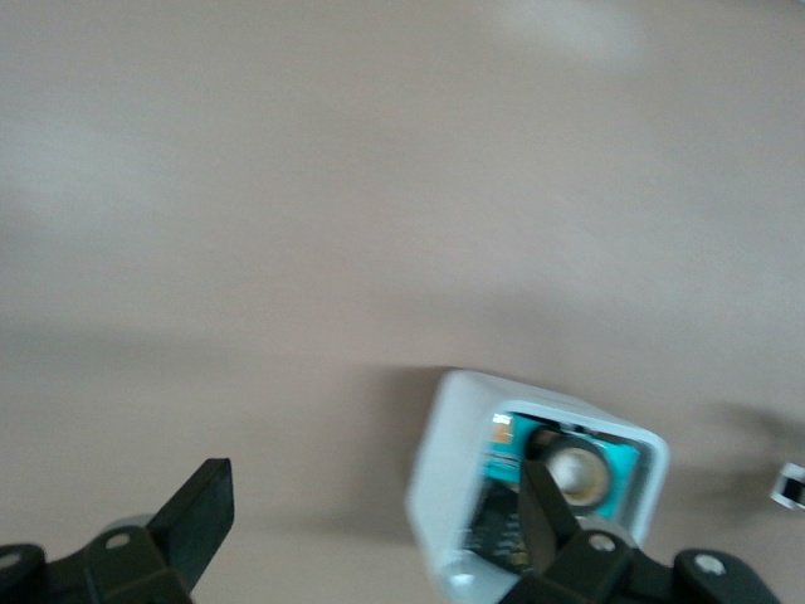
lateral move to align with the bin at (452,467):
4.5cm to the right
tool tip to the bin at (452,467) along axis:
20.3cm
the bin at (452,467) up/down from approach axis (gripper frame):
7.8cm down
